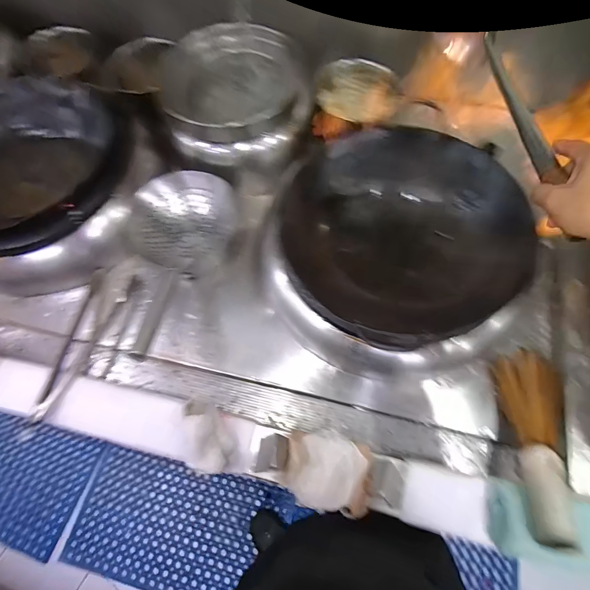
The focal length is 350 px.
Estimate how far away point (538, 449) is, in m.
0.542
